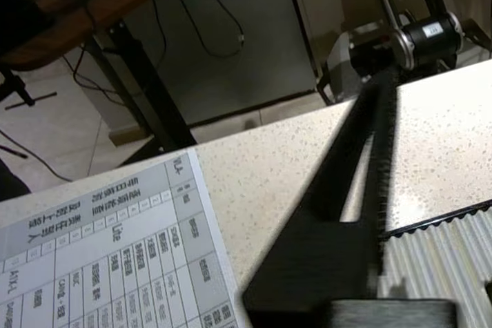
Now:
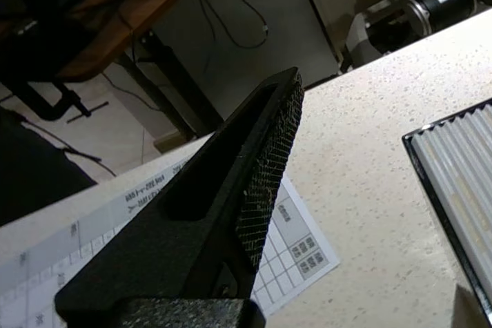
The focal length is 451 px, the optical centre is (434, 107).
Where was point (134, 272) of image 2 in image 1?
on the gripper
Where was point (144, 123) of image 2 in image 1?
[102, 113]
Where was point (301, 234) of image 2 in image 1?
[218, 300]
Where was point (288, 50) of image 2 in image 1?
[267, 58]
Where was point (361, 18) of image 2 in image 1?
[347, 37]
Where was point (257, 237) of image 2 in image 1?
on the gripper
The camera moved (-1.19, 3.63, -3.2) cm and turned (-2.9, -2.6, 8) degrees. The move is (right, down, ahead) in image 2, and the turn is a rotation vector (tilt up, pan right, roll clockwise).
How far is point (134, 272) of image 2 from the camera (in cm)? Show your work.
Same point in image 1: it moves with the camera, so can't triangulate
Depth by eye ≈ 6.8 cm
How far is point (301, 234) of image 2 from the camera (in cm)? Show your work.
Same point in image 1: (218, 300)
Lens distortion: small
Without the rotation = (218, 300) rotated by (2.9, 2.6, -8) degrees = (273, 296)
Disparity in y = 296 − 234 = 62 px
Pixels from centre = 296 − 107 = 189 px
Depth = (focal length × move down − pixels from centre × move ahead) ÷ disparity = (451 × 3.63 − 189 × (-3.2)) ÷ 62 = (1637.13 − (-604.8)) ÷ 62 = 2241.93 ÷ 62 = 36.2 cm
